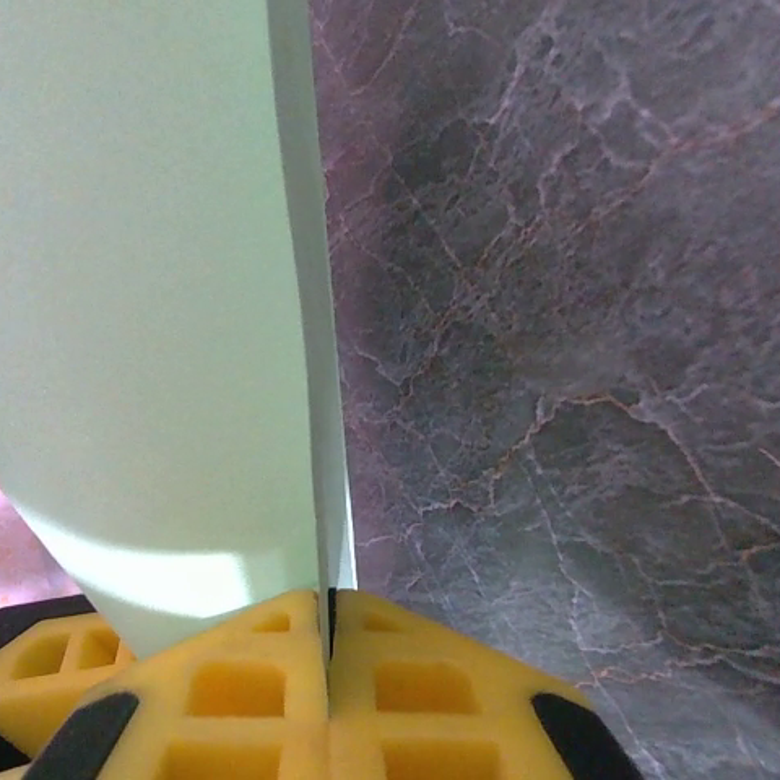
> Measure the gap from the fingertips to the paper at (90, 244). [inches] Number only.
2.4
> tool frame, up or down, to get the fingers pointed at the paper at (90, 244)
up
